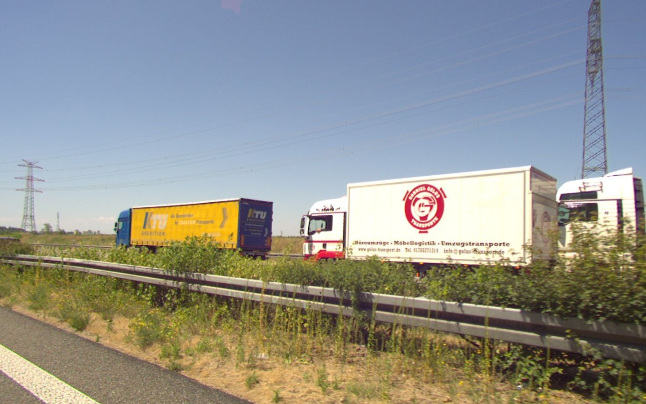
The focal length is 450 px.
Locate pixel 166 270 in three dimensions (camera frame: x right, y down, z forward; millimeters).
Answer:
(-2780, 1191, 7939)

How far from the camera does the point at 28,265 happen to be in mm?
13821

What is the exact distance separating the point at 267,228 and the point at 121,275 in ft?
51.9

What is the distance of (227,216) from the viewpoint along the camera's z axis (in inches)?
1065

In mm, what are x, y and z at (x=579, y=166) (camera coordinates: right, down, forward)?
(6288, -838, 10972)

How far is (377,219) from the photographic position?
1708 centimetres

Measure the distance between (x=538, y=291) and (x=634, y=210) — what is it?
1.08 metres

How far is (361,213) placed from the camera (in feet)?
50.7

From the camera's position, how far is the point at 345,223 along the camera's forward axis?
1578cm

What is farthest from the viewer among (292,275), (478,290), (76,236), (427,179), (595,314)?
(76,236)

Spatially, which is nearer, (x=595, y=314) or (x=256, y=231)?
(x=595, y=314)

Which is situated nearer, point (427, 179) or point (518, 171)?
point (518, 171)

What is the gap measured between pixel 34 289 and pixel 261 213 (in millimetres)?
14100

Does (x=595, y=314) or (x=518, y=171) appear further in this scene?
(x=518, y=171)

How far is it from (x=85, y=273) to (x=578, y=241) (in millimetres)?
10936

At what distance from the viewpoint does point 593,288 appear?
11.3 ft

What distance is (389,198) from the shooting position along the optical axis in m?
14.8

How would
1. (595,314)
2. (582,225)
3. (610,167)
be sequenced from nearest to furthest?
1. (595,314)
2. (582,225)
3. (610,167)

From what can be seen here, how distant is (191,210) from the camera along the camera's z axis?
2976 cm

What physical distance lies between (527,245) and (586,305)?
1.02 m

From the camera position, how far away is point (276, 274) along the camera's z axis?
21.4 ft

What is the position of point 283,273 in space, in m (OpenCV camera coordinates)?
(-0.55, 0.98, 6.20)

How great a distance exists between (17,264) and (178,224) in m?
16.6
